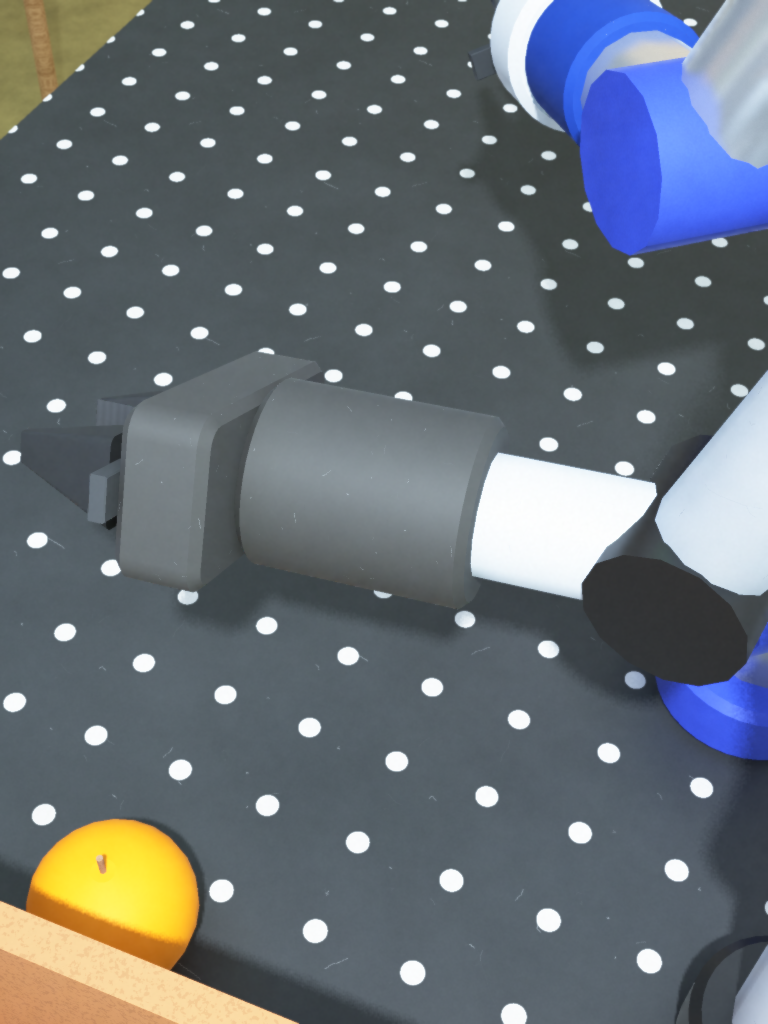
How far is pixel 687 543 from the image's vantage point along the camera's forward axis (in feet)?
1.252

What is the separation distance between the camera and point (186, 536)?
410mm

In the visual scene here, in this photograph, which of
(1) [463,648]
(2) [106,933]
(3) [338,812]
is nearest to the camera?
(2) [106,933]

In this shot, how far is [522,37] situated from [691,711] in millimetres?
304

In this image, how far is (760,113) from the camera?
427 millimetres

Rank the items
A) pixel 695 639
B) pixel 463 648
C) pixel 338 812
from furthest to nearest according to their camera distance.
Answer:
pixel 463 648
pixel 338 812
pixel 695 639

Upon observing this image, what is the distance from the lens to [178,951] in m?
0.496

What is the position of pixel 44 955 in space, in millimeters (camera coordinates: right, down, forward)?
(-103, 134, 402)

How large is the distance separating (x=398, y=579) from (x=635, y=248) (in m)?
0.149

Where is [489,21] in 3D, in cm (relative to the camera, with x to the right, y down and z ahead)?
(8.0, -37.0, 100.0)

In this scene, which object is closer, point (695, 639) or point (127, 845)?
point (695, 639)

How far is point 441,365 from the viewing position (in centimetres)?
75.2

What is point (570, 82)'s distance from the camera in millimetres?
527

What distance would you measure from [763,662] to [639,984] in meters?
0.142

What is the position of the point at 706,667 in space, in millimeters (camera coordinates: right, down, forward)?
(100, 48, 411)

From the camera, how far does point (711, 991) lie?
1.598 ft

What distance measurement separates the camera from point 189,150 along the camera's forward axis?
0.881 meters

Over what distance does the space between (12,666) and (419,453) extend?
28.2 centimetres

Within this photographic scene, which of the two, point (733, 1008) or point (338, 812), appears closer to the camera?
point (733, 1008)

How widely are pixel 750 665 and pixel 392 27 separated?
0.620 metres

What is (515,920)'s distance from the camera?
0.539 metres

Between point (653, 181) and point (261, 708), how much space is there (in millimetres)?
292

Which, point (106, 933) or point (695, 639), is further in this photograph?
point (106, 933)
